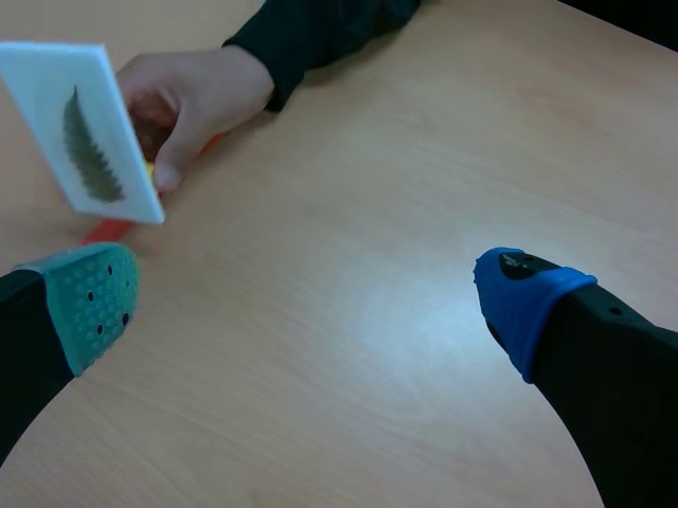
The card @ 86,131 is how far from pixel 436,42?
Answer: It's about 375 millimeters.
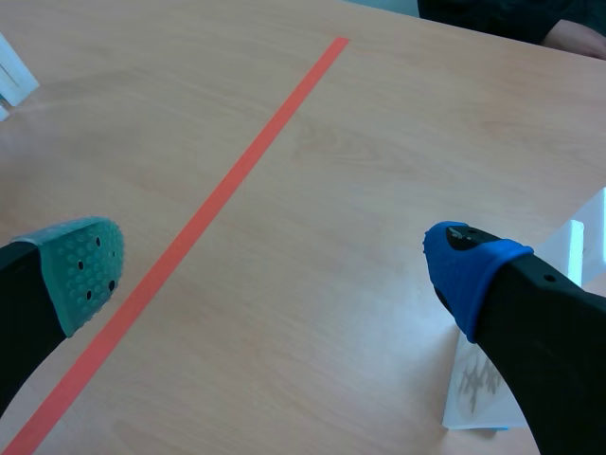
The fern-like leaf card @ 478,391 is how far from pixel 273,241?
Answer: It's about 214 millimeters.
